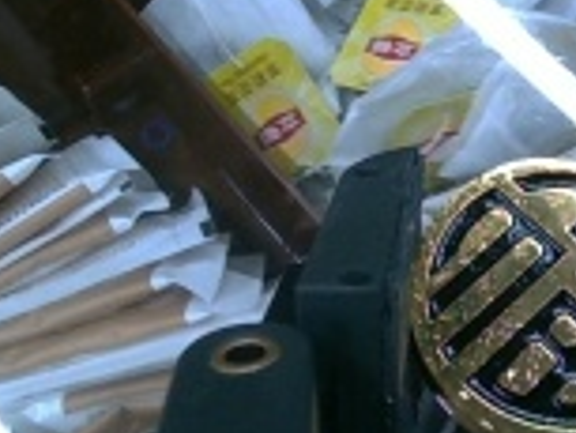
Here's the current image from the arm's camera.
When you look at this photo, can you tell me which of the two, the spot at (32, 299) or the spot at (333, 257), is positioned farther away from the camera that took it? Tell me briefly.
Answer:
Looks like the spot at (32, 299).
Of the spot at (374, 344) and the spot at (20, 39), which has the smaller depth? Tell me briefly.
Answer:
Going with the spot at (374, 344).
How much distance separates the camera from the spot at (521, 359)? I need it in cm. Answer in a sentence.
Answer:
It's 8.7 centimeters away.
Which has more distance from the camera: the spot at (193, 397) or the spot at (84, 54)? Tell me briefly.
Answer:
The spot at (84, 54), I'd say.
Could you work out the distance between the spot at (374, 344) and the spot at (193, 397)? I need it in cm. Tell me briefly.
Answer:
Best guess: 1.6 centimeters.
